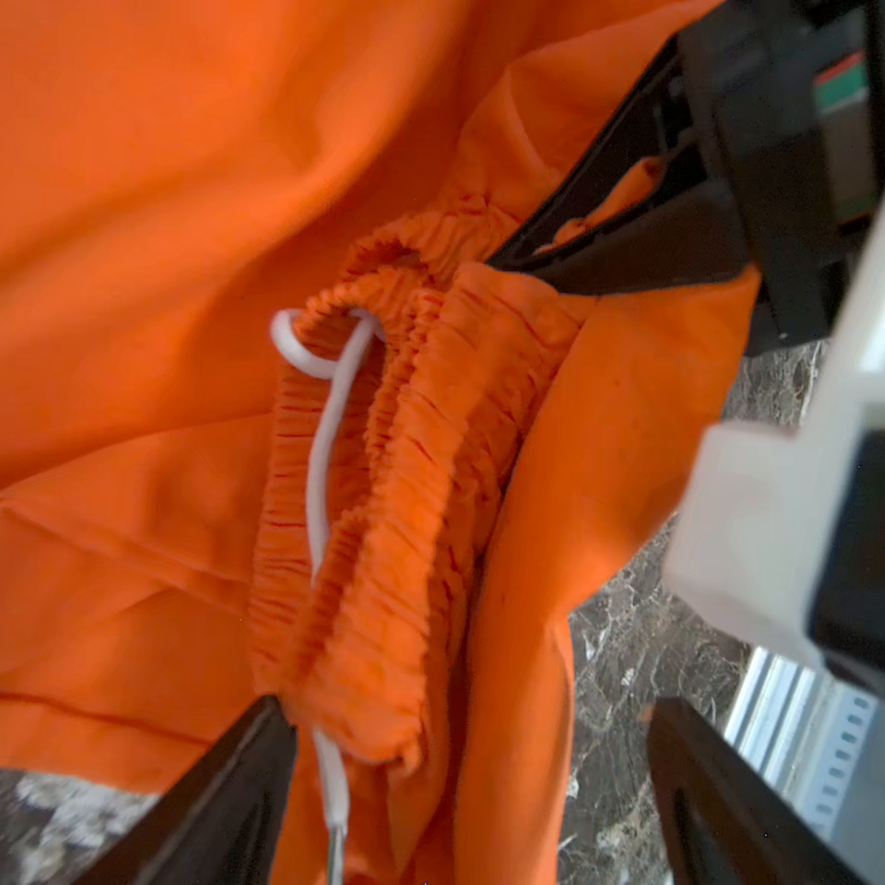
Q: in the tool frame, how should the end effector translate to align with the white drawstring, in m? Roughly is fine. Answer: left by 0.04, up by 0.04
